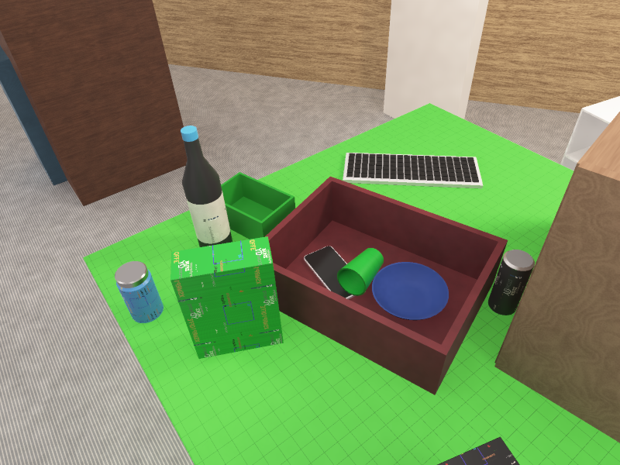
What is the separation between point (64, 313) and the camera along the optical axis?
2.013 metres

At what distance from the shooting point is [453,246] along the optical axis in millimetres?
952

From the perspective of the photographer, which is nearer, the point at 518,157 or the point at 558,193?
the point at 558,193

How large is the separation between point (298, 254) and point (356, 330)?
0.919ft

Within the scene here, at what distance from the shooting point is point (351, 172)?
1.245 m

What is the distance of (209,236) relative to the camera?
101.2 centimetres

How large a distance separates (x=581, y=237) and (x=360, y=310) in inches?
13.49

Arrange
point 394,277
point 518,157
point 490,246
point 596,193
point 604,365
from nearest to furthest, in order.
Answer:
point 596,193 < point 604,365 < point 490,246 < point 394,277 < point 518,157

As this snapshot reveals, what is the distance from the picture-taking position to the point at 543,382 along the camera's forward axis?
75.9 cm

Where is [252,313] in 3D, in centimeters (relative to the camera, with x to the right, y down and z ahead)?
(-9.9, 13.9, 79.9)

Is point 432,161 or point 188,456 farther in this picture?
point 188,456

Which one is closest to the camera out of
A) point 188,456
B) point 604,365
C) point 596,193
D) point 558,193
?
point 596,193

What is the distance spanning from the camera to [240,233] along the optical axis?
110.1 cm

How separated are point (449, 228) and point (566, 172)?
20.67 inches

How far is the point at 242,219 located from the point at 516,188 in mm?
699

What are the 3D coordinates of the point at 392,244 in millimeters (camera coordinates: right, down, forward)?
(186, 27, 1052)

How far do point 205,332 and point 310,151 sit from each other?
86.28 inches

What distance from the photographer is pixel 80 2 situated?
6.719 feet

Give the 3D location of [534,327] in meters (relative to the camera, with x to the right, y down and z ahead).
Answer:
(0.342, 0.145, 0.710)

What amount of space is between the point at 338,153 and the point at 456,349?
2.324 ft

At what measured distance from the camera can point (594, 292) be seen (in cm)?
60.9

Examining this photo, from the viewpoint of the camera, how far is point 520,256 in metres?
0.832
